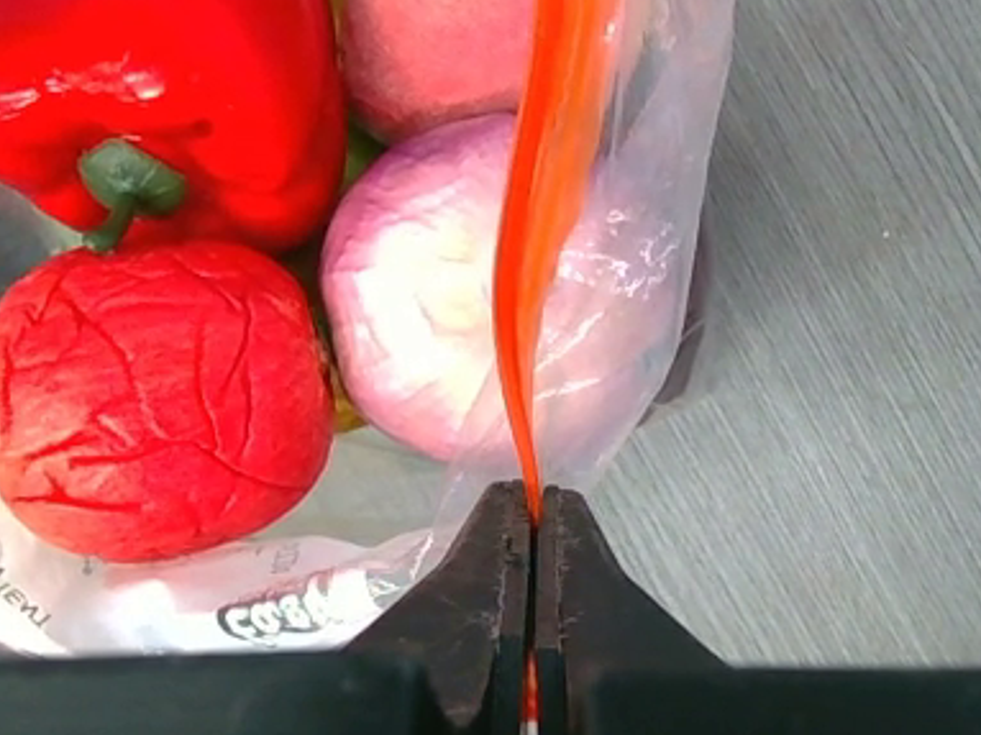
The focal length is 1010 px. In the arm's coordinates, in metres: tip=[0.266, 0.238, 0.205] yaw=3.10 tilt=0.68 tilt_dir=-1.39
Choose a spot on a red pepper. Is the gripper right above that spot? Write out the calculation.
Red pepper: at (134, 49)
Going straight down, the gripper lands at: (647, 322)
Error right in the image ~ -0.081 m
Error up in the image ~ 0.071 m
Image right, in the arm's axes = (cos(yaw), sin(yaw)) = (cos(3.10), sin(3.10)) = (-0.999, 0.042)
Image up, in the arm's axes = (-sin(yaw), cos(yaw)) = (-0.042, -0.999)
Move = error right * image right + error up * image up = -0.081 * (-0.999, 0.042) + 0.071 * (-0.042, -0.999) = (0.078, -0.074) m
Target = tip + move = (0.266, 0.238) + (0.078, -0.074) = (0.344, 0.164) m
Distance to move = sqrt(0.078**2 + (-0.074)**2) = 0.108 m
Lined up (within 0.02 m)? 0.108 >= 0.02, so no
